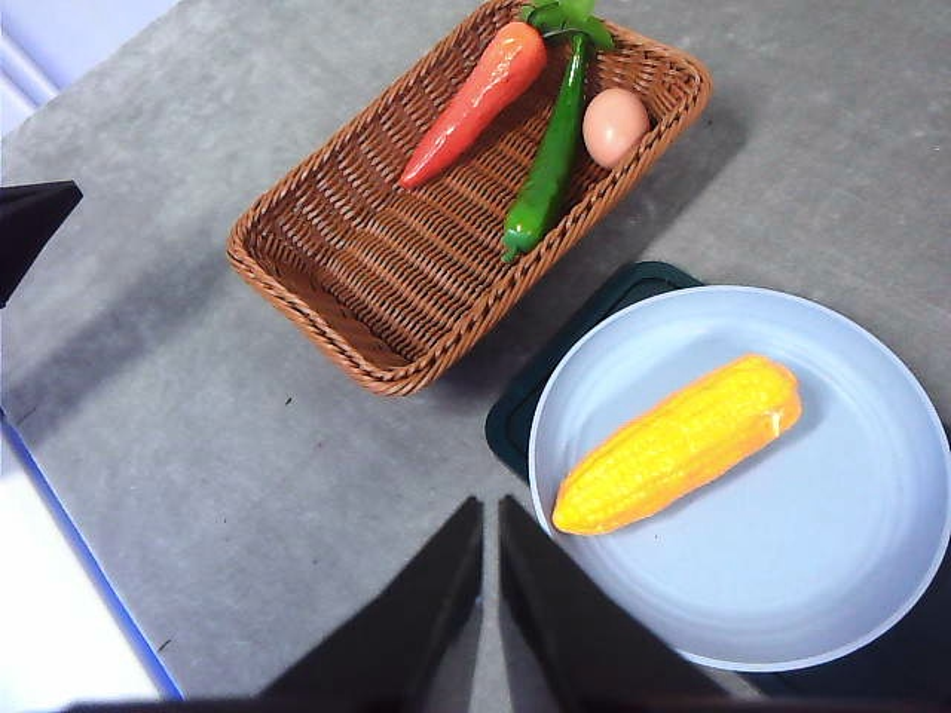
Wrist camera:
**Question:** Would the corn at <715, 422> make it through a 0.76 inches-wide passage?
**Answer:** Nope.

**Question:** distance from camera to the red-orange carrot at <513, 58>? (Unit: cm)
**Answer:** 45.9 centimeters or so.

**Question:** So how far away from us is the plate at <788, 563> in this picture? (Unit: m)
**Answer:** Maybe 0.325 meters.

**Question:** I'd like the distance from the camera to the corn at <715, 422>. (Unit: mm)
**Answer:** 320 millimeters.

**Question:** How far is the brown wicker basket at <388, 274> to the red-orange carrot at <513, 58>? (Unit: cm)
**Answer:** The distance is about 17.0 centimeters.

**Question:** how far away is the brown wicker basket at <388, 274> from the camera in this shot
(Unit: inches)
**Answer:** Roughly 18.2 inches from the viewpoint.

